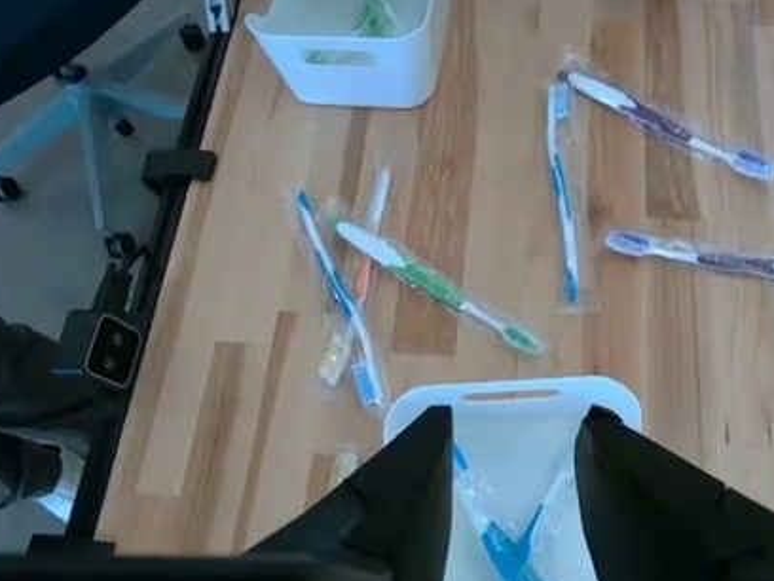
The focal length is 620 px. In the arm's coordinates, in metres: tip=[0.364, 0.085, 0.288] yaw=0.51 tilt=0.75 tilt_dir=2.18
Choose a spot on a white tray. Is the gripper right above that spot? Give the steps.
White tray: pixel (518, 416)
Spot straight below the gripper: (517, 536)
Gap right in the image ≈ 0.004 m
Gap up in the image ≈ 0.070 m
Image right, in the arm's axes = (cos(yaw), sin(yaw)) = (cos(0.51), sin(0.51)) = (0.873, 0.488)
Image up, in the arm's axes = (-sin(yaw), cos(yaw)) = (-0.488, 0.873)
Move = gap right × image right + gap up × image up = 0.004 × (0.873, 0.488) + 0.070 × (-0.488, 0.873) = (-0.031, 0.063) m
New position = tip + move = (0.364, 0.085) + (-0.031, 0.063) = (0.333, 0.148) m
Length of the move = √((-0.031)² + 0.063²) = 0.070 m
Lined up (within 0.02 m)? 0.070 ≥ 0.02, so no
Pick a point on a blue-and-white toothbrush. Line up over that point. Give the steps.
Blue-and-white toothbrush: pixel (367, 374)
Spot straight below the gripper: (517, 536)
Gap right in the image ≈ -0.098 m
Gap up in the image ≈ 0.104 m
Image right, in the arm's axes = (cos(yaw), sin(yaw)) = (cos(0.51), sin(0.51)) = (0.873, 0.488)
Image up, in the arm's axes = (-sin(yaw), cos(yaw)) = (-0.488, 0.873)
Move = gap right × image right + gap up × image up = -0.098 × (0.873, 0.488) + 0.104 × (-0.488, 0.873) = (-0.136, 0.043) m
New position = tip + move = (0.364, 0.085) + (-0.136, 0.043) = (0.228, 0.128) m
Length of the move = √((-0.136)² + 0.043²) = 0.143 m
Lined up before the move (within 0.02 m)? 0.143 ≥ 0.02, so no
